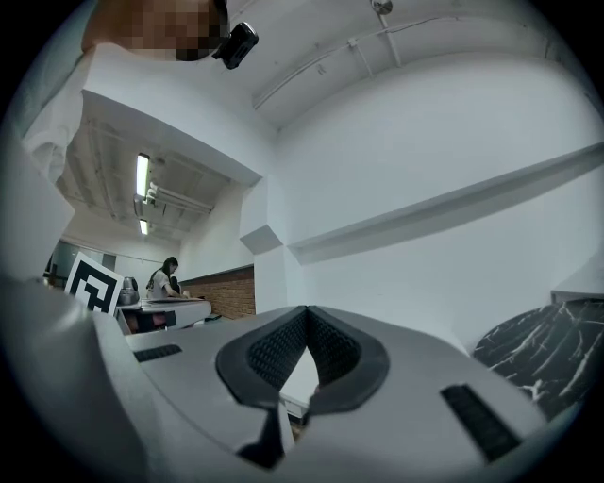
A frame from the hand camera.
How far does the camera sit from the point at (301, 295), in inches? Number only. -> 41.8
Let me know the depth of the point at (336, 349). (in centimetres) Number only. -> 7.1
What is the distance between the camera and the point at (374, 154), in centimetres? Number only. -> 79.2
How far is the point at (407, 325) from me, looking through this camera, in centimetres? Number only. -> 64.1
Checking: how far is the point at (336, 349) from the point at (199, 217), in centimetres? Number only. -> 426.9
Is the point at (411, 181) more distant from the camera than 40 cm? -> Yes.
